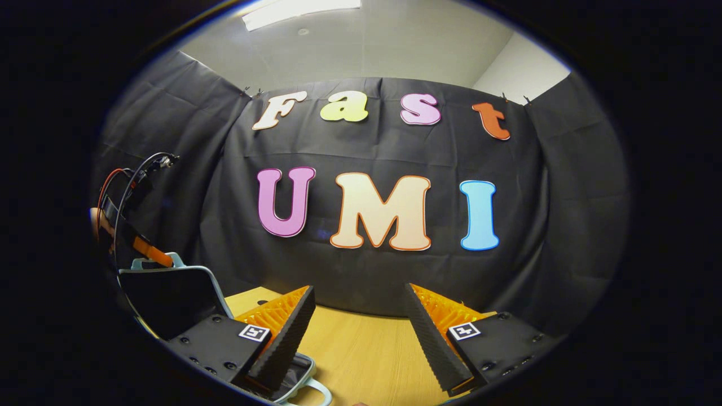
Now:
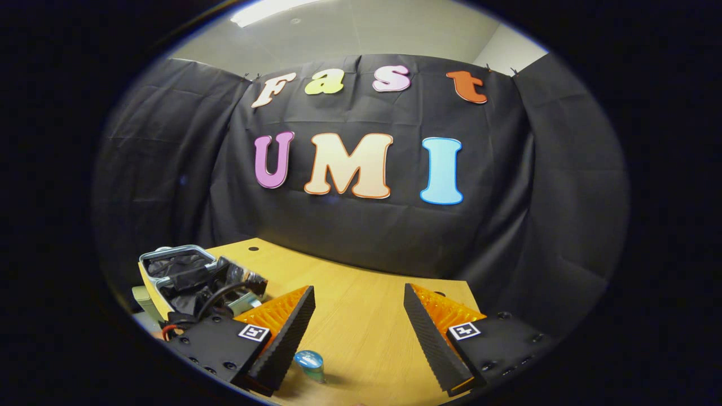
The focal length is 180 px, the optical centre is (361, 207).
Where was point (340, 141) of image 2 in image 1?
[372, 184]
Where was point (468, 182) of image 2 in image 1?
[503, 226]
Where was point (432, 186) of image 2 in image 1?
[472, 233]
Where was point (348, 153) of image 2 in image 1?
[383, 199]
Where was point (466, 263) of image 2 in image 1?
[491, 301]
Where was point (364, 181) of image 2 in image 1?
[402, 232]
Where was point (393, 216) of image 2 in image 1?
[434, 267]
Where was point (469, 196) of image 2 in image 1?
[503, 239]
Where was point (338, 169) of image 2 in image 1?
[371, 218]
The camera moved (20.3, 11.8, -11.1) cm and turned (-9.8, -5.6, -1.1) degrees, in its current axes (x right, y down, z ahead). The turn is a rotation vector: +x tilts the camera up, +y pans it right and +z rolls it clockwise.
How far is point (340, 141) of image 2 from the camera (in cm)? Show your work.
Match in image 1: (372, 184)
Lens distortion: too large to triangulate
Depth by eye ≈ 76.3 cm
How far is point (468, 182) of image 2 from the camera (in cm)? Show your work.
Match in image 1: (503, 226)
Lens distortion: too large to triangulate
Depth by eye ≈ 64.1 cm
